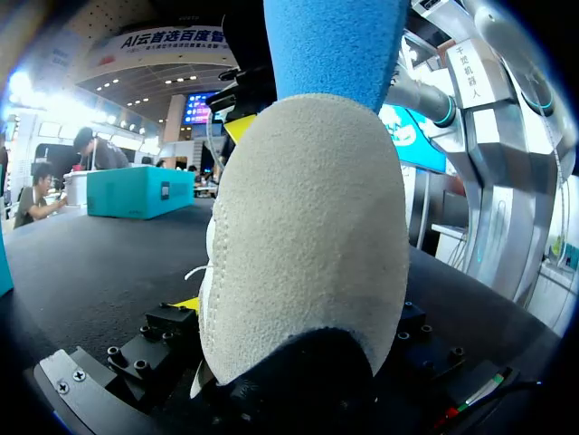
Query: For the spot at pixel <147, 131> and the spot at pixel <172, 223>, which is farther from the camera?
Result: The spot at pixel <147, 131>.
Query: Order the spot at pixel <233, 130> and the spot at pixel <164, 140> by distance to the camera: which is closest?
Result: The spot at pixel <233, 130>.
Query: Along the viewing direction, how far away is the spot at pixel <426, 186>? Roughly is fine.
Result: Approximately 1.6 metres.
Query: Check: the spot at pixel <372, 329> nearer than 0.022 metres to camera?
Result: No.
